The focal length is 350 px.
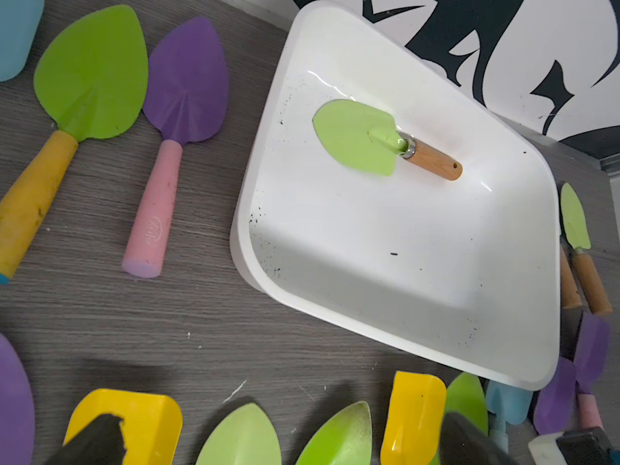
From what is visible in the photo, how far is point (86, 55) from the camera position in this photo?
9.72 inches

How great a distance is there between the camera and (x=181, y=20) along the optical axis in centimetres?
30.3

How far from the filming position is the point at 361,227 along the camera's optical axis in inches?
14.03

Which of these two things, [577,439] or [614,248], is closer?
[577,439]

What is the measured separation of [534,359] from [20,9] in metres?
0.510

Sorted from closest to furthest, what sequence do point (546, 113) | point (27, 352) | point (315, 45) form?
1. point (27, 352)
2. point (315, 45)
3. point (546, 113)

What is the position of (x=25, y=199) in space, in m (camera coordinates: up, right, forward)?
(0.019, -0.174, 0.194)

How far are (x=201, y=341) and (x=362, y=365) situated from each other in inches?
6.13

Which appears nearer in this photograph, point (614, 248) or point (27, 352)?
point (27, 352)

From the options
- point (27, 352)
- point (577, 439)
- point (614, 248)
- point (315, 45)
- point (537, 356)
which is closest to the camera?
point (27, 352)

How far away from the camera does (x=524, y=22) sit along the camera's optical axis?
1.413 feet

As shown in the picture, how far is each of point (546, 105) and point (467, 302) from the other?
1.150ft

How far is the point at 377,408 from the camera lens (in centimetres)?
33.1

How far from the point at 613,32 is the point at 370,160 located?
33.6 cm

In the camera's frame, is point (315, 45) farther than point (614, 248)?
No

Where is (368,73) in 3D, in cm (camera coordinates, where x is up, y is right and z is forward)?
(14.6, 5.6, 35.3)

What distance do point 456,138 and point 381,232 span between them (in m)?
0.151

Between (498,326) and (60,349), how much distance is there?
41.1 centimetres

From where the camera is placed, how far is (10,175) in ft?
0.701

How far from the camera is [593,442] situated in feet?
0.856

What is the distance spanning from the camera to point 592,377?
508 millimetres

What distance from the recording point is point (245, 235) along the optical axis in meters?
0.218

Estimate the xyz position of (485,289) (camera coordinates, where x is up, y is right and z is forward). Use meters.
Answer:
(-0.062, 0.196, 0.417)
